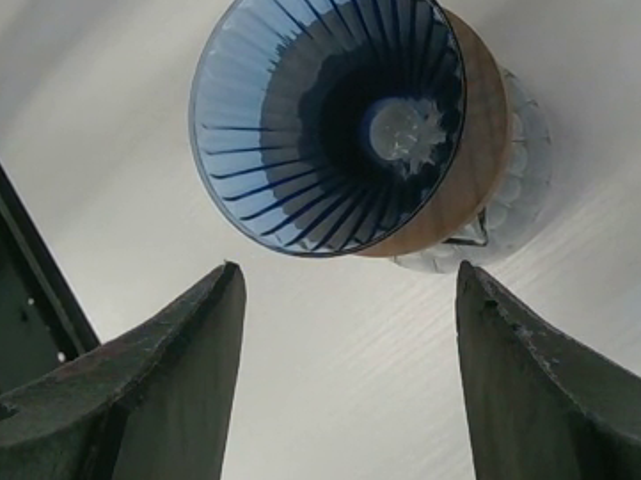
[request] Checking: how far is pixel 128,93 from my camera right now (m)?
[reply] 0.449 meters
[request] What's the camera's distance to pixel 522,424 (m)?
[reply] 0.090 meters
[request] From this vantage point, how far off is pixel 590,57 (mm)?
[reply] 325 millimeters
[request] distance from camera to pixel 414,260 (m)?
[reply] 0.357 meters
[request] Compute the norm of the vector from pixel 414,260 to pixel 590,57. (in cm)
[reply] 13.3 centimeters
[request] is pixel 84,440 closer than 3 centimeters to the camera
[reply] no
